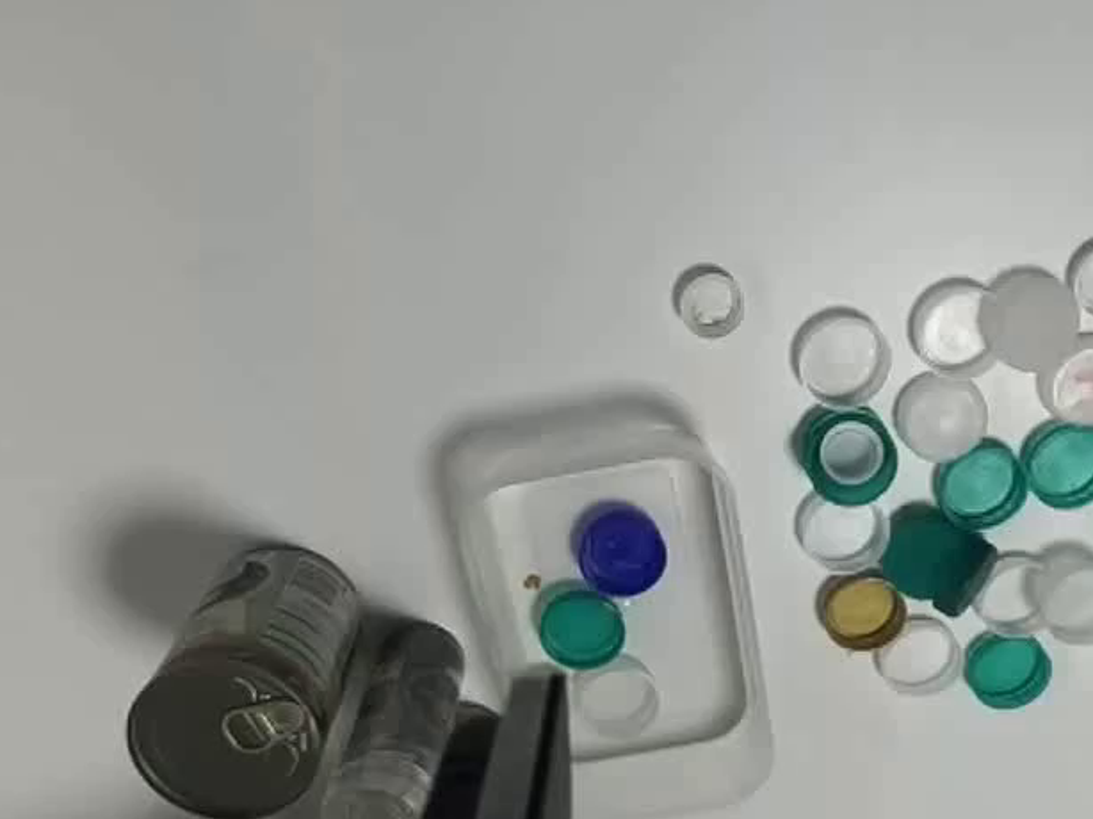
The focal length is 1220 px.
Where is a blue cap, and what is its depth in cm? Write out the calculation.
Location: (622, 549)
Endpoints: (596, 505), (641, 594)
Size in pixels = sqrt((641 - 596)^2 + (594 - 505)^2) = 100 px
Actual size ≈ 4.6 cm
Depth = focal length * actual size / size in pixels = 1220 * 4.6 / 100 = 56.1 cm
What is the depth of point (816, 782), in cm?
63.1
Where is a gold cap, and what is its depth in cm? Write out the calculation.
Location: (862, 609)
Endpoints: (816, 612), (906, 612)
Size in pixels = 906 - 816 = 90 px
Actual size ≈ 4.4 cm
Depth = focal length * actual size / size in pixels = 1220 * 4.4 / 90 = 59.6 cm
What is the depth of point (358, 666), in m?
0.58
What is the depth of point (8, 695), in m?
0.58
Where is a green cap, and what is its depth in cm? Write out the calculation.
Location: (581, 629)
Endpoints: (536, 627), (625, 627)
Size in pixels = 625 - 536 = 89 px
Actual size ≈ 4.2 cm
Depth = focal length * actual size / size in pixels = 1220 * 4.2 / 89 = 57.6 cm
